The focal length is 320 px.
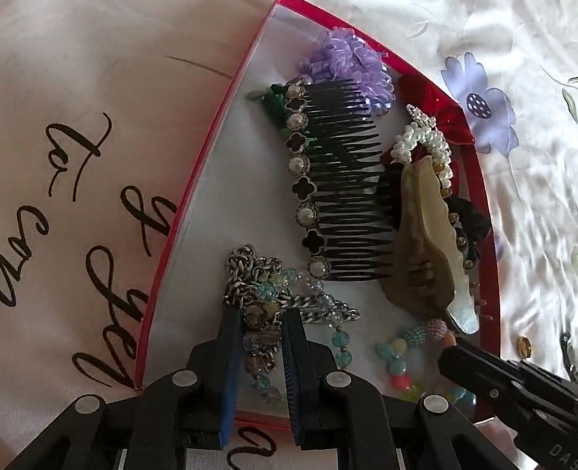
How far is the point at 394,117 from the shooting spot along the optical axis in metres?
0.238

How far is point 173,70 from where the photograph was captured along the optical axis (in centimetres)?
16.5

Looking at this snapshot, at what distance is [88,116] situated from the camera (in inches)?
5.18

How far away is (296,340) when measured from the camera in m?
0.097

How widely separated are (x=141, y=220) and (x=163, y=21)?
154 mm

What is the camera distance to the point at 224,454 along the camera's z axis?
0.085m

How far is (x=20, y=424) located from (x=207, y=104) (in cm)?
17.5

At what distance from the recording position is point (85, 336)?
100 mm

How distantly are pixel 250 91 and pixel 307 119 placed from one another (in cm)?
4.6

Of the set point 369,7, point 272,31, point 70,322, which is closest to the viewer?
point 70,322

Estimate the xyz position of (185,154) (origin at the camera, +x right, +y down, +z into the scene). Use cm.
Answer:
(-5.0, -4.0, 14.9)

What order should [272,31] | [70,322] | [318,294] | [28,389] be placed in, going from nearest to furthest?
[28,389], [70,322], [318,294], [272,31]

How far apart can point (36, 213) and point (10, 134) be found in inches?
1.96

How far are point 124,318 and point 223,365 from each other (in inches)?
2.17

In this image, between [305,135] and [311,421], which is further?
[305,135]

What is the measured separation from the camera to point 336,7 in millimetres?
261

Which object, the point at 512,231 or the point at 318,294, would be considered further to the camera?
the point at 512,231

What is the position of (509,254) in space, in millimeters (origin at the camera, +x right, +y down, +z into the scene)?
(218, 18, 262)

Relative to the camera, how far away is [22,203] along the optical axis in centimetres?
10.6

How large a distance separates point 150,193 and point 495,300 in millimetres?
228

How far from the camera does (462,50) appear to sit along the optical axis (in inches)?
13.34

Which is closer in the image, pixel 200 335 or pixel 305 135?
pixel 200 335

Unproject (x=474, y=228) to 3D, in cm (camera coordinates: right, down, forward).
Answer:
(12.9, -0.5, 19.8)
